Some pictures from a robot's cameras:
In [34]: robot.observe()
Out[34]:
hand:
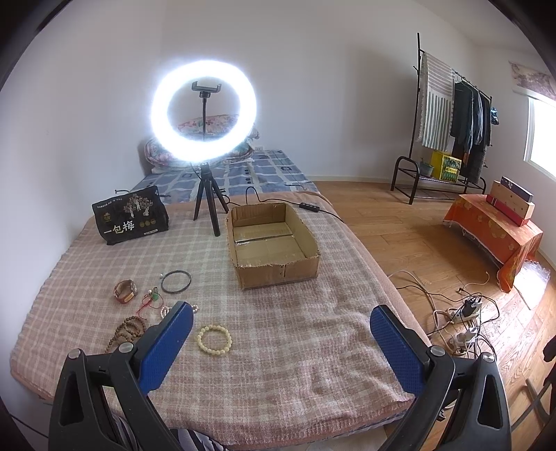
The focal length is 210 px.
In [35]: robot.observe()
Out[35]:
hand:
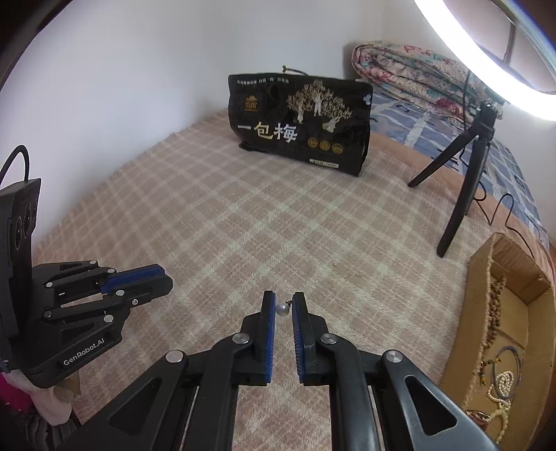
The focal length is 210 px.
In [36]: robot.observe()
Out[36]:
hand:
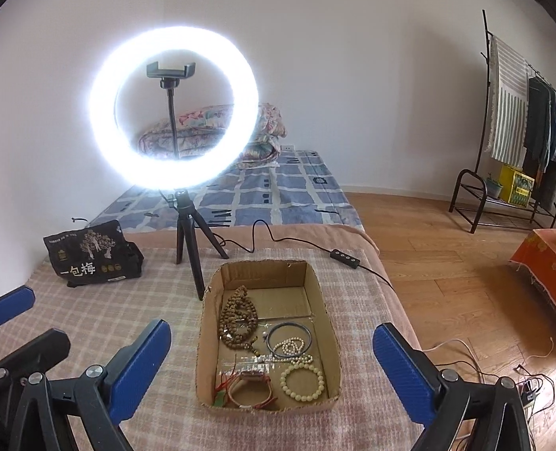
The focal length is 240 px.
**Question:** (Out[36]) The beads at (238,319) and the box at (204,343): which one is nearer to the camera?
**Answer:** The box

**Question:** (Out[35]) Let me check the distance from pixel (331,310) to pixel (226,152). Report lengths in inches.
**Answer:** About 12.7 in

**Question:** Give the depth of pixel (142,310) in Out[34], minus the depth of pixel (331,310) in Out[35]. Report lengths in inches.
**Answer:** 6.5 in

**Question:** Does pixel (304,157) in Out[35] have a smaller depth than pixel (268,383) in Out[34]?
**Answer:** No

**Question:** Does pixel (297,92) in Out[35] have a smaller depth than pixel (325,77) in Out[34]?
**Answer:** Yes

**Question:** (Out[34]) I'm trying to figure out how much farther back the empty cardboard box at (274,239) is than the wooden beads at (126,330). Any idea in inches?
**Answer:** About 10.0 in

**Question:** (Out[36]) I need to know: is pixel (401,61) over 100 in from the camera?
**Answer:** No

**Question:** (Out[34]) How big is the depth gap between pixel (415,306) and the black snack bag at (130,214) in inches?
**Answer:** About 8.8 in

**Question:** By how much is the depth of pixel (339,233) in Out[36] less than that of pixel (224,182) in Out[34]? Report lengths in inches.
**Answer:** 15.1 in

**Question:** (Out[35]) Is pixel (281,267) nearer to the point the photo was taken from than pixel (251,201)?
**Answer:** Yes

